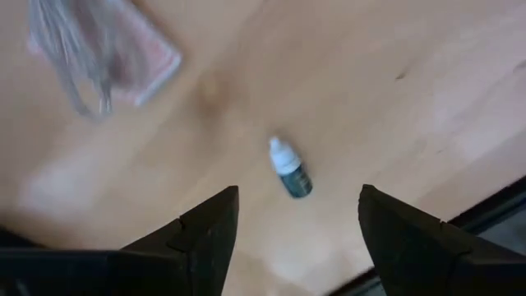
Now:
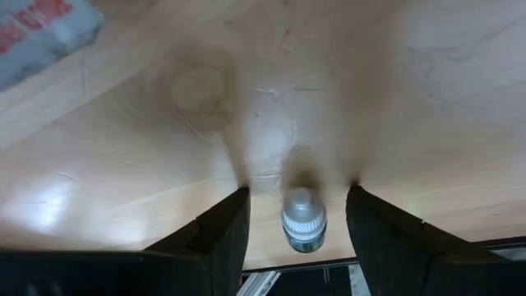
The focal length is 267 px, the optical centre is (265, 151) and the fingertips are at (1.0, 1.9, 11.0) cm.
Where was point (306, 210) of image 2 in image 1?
[274, 144]
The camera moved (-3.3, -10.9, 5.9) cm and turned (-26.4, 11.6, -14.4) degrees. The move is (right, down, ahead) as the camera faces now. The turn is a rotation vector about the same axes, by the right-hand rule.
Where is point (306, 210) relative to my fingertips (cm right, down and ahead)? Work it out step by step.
Match in image 1: (274, 144)
Lens distortion: small
Without the rotation = (274, 144) rotated by (26.4, -11.6, 14.4) degrees = (236, 5)
Shift in y = 5 - 210 = -205 px
Pixels from centre = 5 - 151 = -146 px
Depth = (focal length * move down - pixels from centre * move ahead) / shift = (267 * (-10.9) - (-146) * 5.9) / (-205) = (-2910.3 - (-861.4)) / (-205) = -2048.9 / (-205) = 10.0 cm
Right of the camera = (x - centre x) * depth / focal length = (306 - 265) * 10.0 / 267 = 1.5 cm
Down from the camera = (y - centre y) * depth / focal length = (210 - 151) * 10.0 / 267 = 2.2 cm
Offset = (right, down, depth) - fingertips = (1.5, 2.2, 10.0) - (1.0, 1.9, 11.0) = (0.5, 0.3, -1.0) cm
Between the fingers? yes
